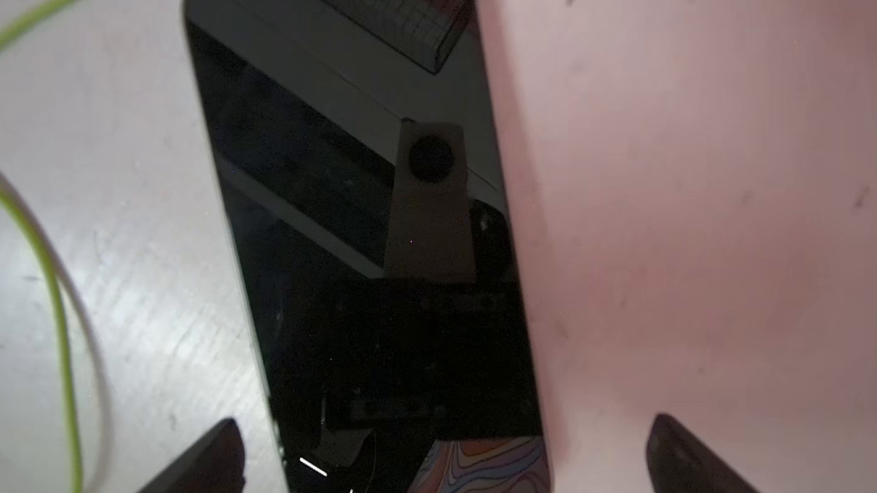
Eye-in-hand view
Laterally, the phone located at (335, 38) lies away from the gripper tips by three centimetres to the left.
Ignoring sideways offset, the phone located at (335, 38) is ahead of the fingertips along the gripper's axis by five centimetres.
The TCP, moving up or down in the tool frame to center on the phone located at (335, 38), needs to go eight centimetres up.
